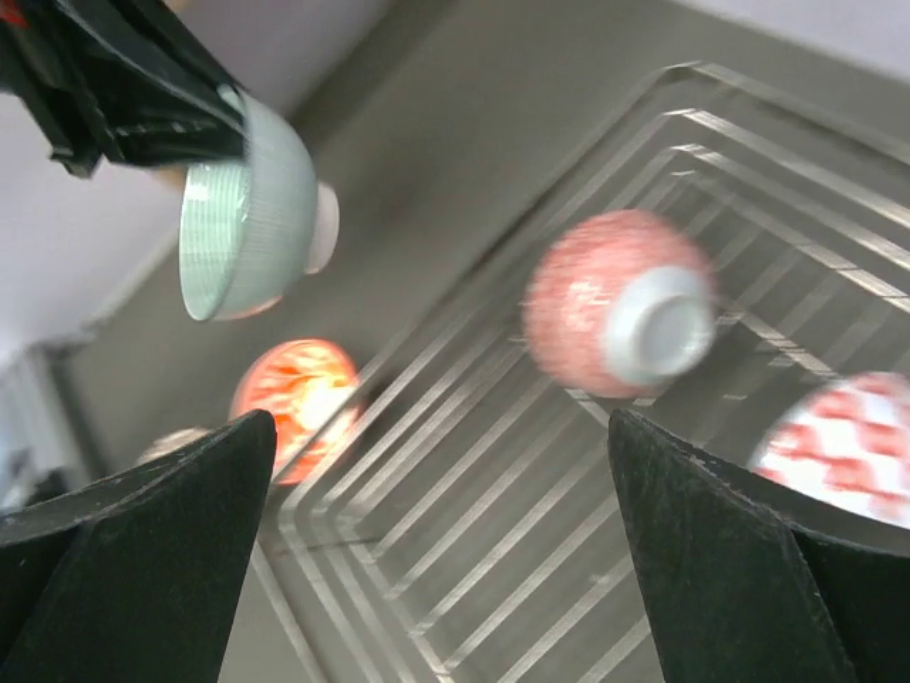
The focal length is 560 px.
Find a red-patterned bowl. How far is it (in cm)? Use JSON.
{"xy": [620, 292], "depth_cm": 29.1}
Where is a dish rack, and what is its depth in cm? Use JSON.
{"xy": [452, 551], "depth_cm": 40.4}
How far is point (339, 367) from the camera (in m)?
0.457
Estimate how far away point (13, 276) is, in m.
0.665
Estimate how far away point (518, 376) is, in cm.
42.9
